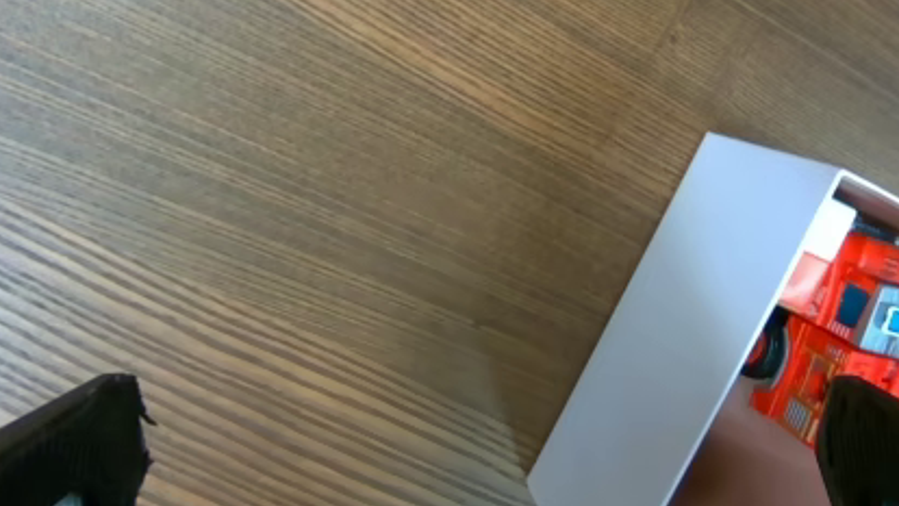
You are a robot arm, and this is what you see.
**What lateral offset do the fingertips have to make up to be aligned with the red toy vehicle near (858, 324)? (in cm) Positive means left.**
-15.6

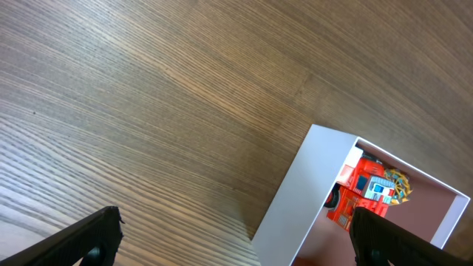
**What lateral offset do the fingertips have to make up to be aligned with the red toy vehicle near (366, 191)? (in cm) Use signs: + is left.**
-15.6

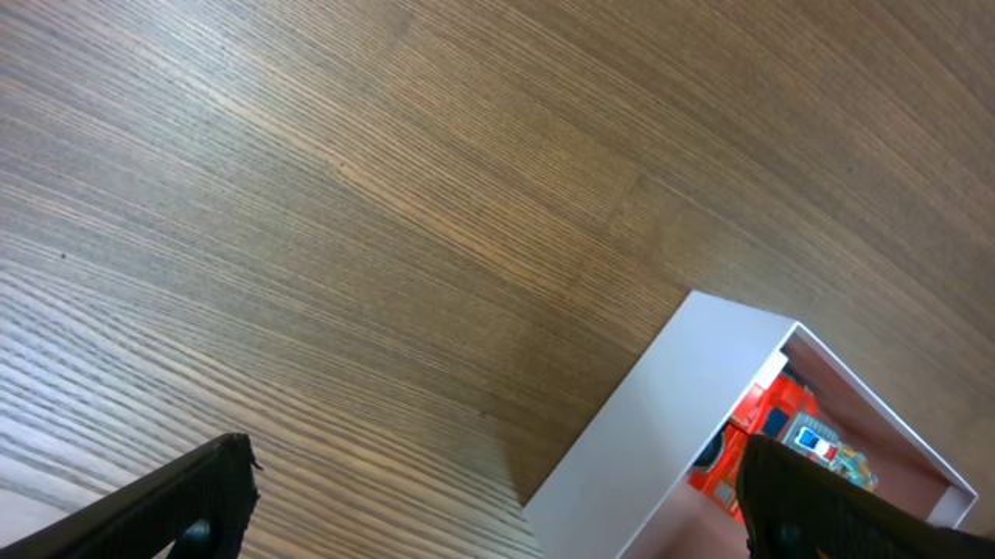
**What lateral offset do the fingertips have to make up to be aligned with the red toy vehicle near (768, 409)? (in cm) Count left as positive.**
-16.5

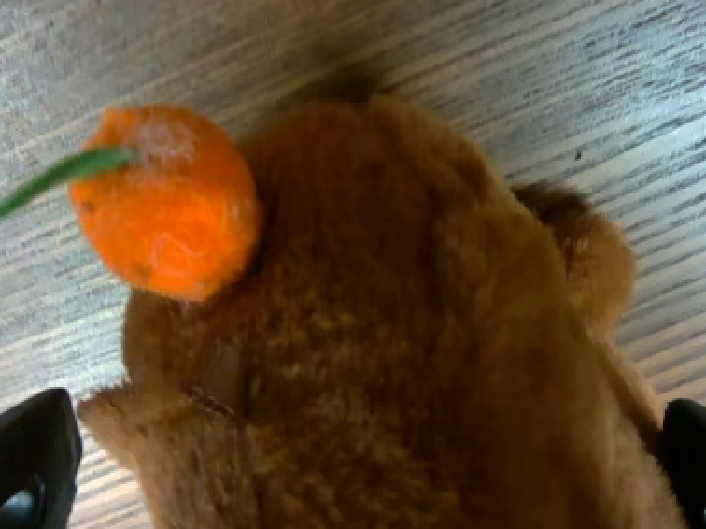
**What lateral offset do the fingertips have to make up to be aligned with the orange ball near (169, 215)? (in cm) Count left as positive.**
2.5

